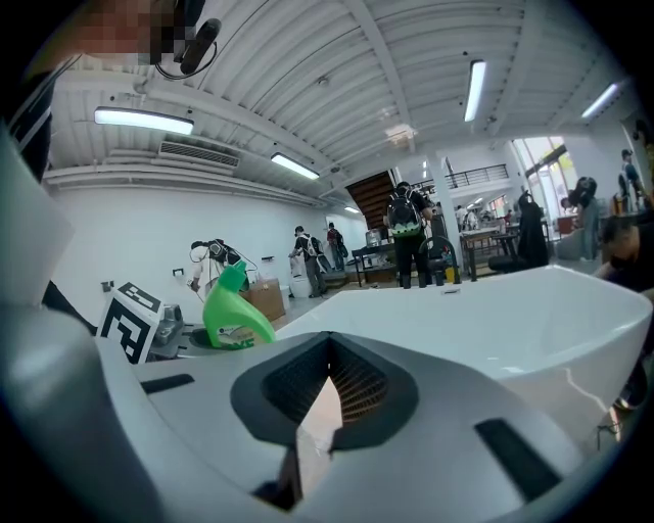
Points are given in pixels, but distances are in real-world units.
The Euclidean distance from pixel (x=234, y=227) to pixel (x=316, y=154) measures 7 ft.
The Euclidean distance from pixel (x=320, y=154) to pixel (x=226, y=139) measures 6 ft.
The Euclidean distance from pixel (x=279, y=268) to pixel (x=394, y=181) measures 13 ft.
The photo places pixel (x=279, y=268) at a depth of 12 ft.
The distance from the camera to pixel (x=316, y=154) is 8 ft.
